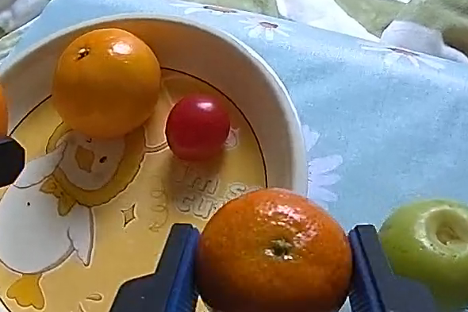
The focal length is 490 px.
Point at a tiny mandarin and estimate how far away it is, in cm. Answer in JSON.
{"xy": [274, 257], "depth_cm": 9.7}
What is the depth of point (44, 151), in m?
0.26
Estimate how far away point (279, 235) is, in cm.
10.0
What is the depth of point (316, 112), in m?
0.27
